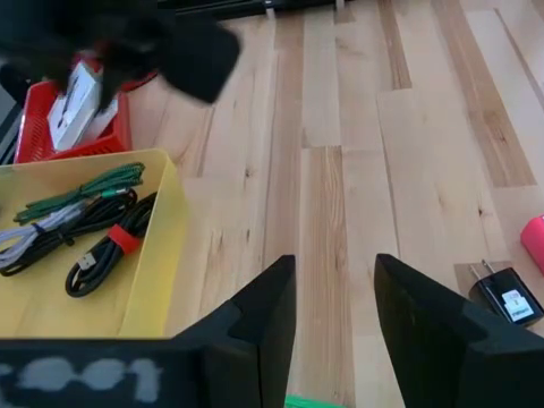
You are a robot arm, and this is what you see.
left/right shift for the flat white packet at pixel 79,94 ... 25cm to the left
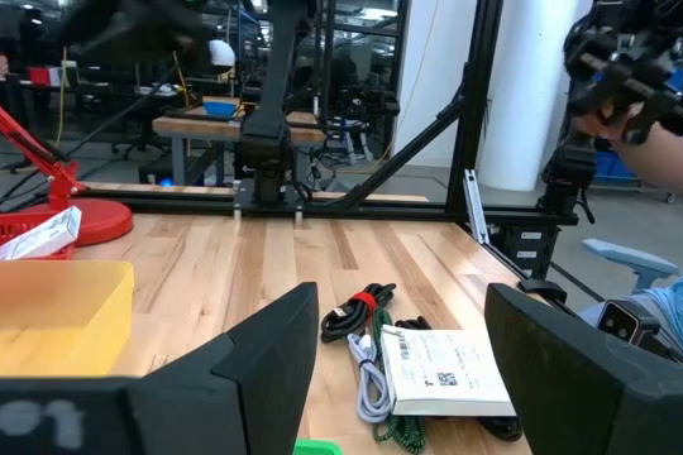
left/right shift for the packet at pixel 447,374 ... 5cm to the right
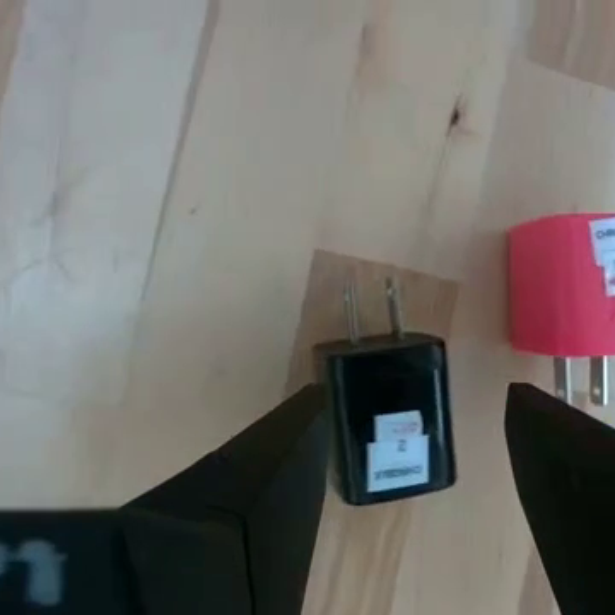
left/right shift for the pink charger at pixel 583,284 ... 5cm to the right
